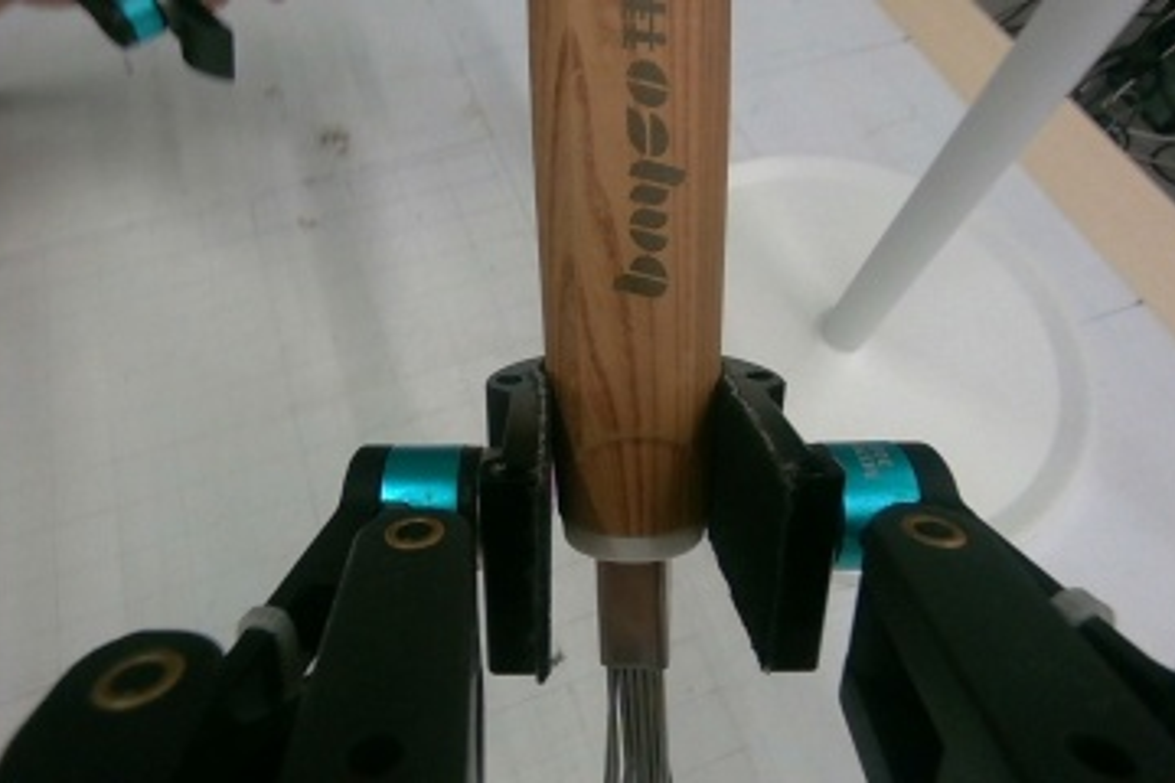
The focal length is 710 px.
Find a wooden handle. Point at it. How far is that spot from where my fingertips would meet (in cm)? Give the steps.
Where the fingertips would meet: pixel (610, 432), depth ~ 11.2 cm
Wooden handle: pixel (628, 57), depth ~ 8.0 cm
Ahead = object depth - fingertip depth = 8.0 - 11.2 = -3.2 cm
Right of the fingertips ~ 0.0 cm
Down from the fingertips ~ -4.4 cm
Straight-line distance = sqrt(ahead**2 + right**2 + down**2) = sqrt((-3.2)**2 + 0.0**2 + (-4.4)**2) = 5.4 cm
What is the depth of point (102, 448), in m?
0.283
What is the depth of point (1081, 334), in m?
0.307
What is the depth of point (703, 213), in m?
0.085
